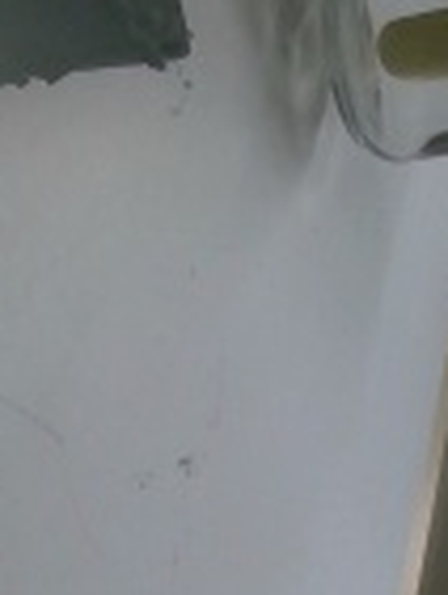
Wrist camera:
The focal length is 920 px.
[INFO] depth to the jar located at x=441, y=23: 31 cm
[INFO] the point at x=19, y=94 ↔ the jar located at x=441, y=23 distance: 16 cm
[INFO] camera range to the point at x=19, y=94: 22 cm
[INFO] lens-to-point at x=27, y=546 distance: 21 cm
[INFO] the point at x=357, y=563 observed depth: 41 cm
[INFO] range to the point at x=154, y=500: 26 cm
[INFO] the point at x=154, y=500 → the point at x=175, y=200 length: 9 cm
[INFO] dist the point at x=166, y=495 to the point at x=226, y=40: 15 cm
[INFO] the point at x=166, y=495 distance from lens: 27 cm
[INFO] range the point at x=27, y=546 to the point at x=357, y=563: 23 cm
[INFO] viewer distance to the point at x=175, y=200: 28 cm
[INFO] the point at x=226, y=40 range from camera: 31 cm
